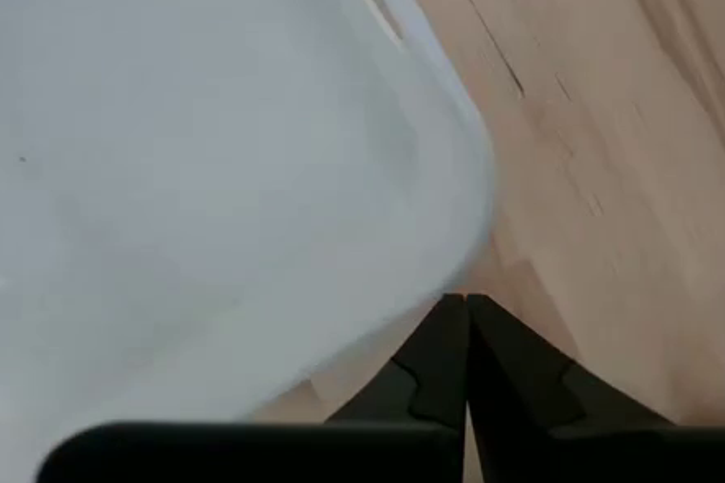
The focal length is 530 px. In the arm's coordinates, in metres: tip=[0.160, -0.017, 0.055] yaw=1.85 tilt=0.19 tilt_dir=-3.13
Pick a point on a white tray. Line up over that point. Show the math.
White tray: pixel (192, 159)
Where the gripper would land: (436, 246)
Offset right in the picture ≈ -0.077 m
Offset up in the picture ≈ 0.028 m
Picture right, in the arm's axes = (cos(yaw), sin(yaw)) = (cos(1.85), sin(1.85)) = (-0.276, 0.961)
Picture up, in the arm's axes = (-sin(yaw), cos(yaw)) = (-0.961, -0.276)
Move = offset right × picture right + offset up × picture up = -0.077 × (-0.276, 0.961) + 0.028 × (-0.961, -0.276) = (-0.006, -0.082) m
New position = tip + move = (0.160, -0.017) + (-0.006, -0.082) = (0.154, -0.099) m
Distance to move = √((-0.006)² + (-0.082)²) = 0.082 m
Already lined up (within 0.02 m)? 0.082 ≥ 0.02, so no
